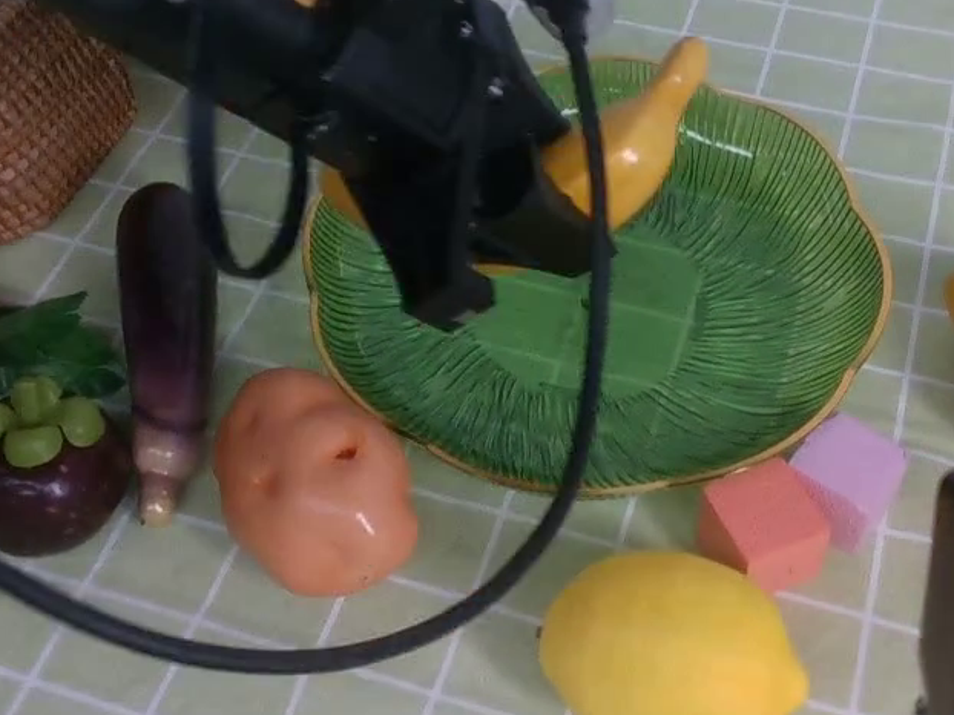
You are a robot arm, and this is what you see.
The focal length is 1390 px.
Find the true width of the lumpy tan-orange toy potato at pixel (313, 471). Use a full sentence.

The lumpy tan-orange toy potato at pixel (313, 471) measures 71 mm across.

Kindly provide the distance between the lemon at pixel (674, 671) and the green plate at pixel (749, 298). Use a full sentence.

The distance separating the lemon at pixel (674, 671) and the green plate at pixel (749, 298) is roughly 214 mm.

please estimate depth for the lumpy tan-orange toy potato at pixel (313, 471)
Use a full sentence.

The photo places the lumpy tan-orange toy potato at pixel (313, 471) at a depth of 499 mm.

